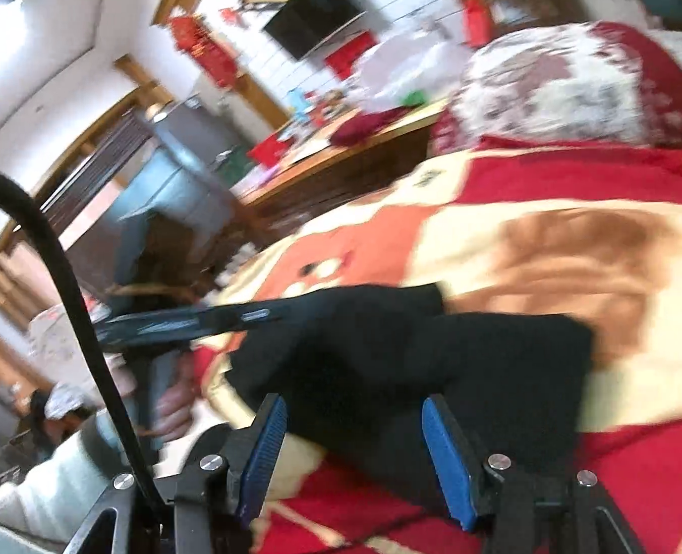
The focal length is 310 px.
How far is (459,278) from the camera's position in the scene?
269mm

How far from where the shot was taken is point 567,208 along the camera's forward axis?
23.7cm

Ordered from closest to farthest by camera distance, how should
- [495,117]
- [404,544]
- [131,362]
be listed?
[404,544], [131,362], [495,117]

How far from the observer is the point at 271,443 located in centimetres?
8.8

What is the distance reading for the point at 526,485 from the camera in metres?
0.053

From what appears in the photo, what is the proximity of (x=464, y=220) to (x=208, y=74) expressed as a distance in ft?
10.334

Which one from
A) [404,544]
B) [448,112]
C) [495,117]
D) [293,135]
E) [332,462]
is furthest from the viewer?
[293,135]

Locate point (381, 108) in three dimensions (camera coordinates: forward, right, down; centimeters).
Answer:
(78.8, 11.0, -48.4)

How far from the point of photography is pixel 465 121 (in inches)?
17.53

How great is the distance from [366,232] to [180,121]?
295.1cm

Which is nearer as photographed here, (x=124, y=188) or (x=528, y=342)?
(x=528, y=342)

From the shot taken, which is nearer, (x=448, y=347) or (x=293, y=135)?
(x=448, y=347)

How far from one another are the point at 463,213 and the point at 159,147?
0.647 meters

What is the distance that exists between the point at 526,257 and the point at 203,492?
26.9 centimetres

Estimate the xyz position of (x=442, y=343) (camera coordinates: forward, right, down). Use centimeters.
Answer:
(18.1, 6.2, 4.0)

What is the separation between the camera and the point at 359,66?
2.554 ft

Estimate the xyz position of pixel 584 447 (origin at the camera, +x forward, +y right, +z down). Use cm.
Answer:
(11.3, 13.7, 8.9)

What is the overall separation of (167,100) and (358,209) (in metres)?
3.573

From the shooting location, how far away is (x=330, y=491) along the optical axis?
0.196 m

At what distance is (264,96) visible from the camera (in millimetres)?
2427

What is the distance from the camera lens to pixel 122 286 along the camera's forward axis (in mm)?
182

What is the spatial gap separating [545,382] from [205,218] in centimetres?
66.0

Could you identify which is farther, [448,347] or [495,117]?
[495,117]
